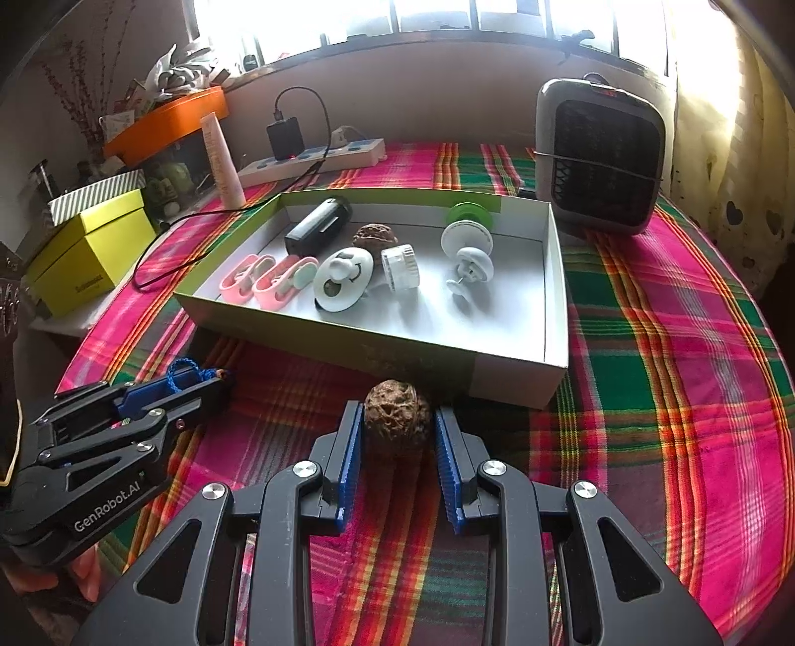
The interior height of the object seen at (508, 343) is 34mm.
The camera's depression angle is 47°.
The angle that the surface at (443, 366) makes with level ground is 89°.
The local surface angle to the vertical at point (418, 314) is 90°.
